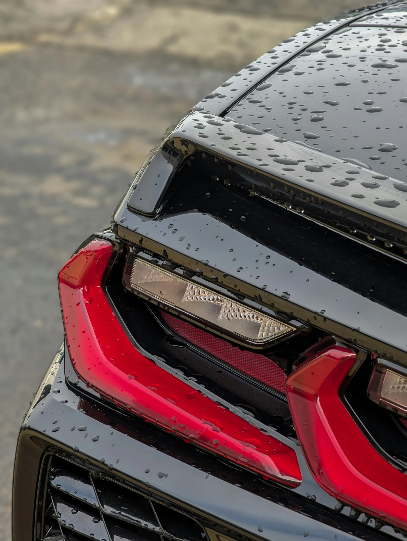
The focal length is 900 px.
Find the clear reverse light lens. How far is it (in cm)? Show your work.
Pixel: (205, 306)
Edges: (130, 272), (279, 337)
Span in the image = sqrt((279 - 130)^2 + (337 - 272)^2) = 163 px
Real span ≈ 12.8 cm
Distance from the camera = focal length * real span / span in the image = 900 * 12.8 / 163 = 70.7 cm
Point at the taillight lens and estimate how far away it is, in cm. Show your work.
Pixel: (152, 379)
Edges: (59, 280), (294, 486)
Span in the image = sqrt((294 - 59)^2 + (486 - 280)^2) = 313 px
Real span ≈ 25.4 cm
Distance from the camera = focal length * real span / span in the image = 900 * 25.4 / 313 = 73.0 cm
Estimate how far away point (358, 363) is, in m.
0.64
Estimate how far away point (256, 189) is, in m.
0.69
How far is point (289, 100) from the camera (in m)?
0.77
